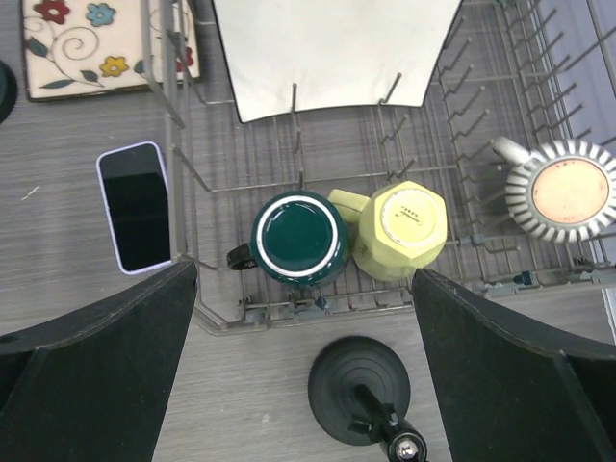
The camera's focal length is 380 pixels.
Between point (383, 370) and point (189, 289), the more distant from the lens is point (383, 370).
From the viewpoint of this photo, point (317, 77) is 38.4 centimetres away.
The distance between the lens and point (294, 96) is 39.7 centimetres.
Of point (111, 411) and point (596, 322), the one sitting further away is point (596, 322).
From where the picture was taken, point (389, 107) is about 48.2 centimetres away.
